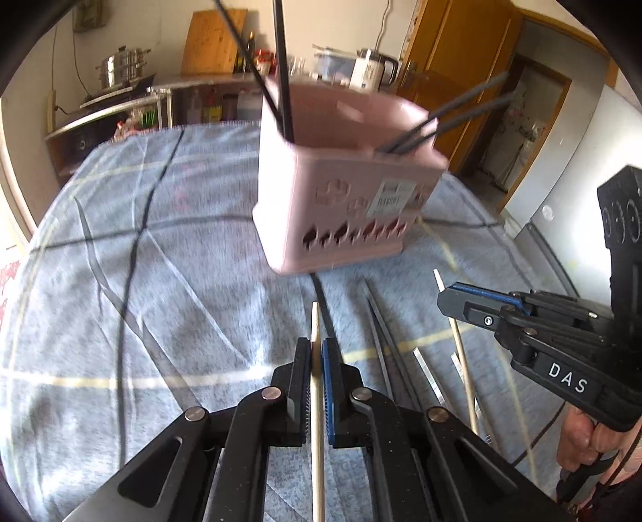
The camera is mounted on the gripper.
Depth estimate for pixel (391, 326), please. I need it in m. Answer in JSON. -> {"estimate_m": 0.19}
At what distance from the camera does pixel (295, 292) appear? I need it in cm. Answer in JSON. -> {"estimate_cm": 19}
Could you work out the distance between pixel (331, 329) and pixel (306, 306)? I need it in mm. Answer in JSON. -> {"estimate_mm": 26}
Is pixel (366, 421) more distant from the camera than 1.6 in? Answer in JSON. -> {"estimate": true}
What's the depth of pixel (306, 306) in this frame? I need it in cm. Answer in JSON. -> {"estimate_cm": 19}
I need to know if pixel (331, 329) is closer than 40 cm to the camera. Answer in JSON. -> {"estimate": true}
